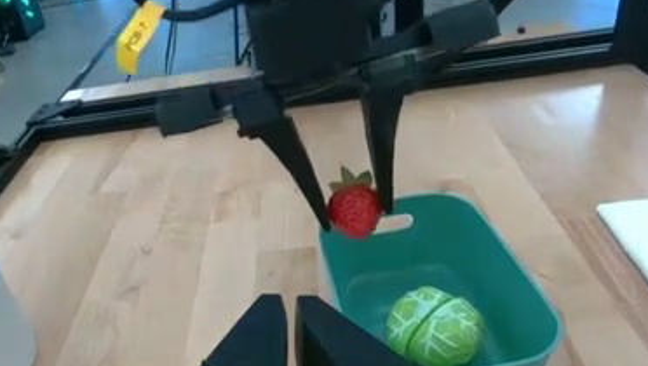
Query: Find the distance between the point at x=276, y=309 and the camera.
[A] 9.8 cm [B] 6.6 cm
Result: A
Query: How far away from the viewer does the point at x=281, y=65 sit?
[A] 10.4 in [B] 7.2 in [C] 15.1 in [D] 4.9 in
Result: A
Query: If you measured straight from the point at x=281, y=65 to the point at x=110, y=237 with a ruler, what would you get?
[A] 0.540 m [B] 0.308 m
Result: B
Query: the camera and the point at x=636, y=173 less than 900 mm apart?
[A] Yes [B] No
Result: A
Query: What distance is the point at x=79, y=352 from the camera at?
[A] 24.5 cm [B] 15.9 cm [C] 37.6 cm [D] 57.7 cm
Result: C
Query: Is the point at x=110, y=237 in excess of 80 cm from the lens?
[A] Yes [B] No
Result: B
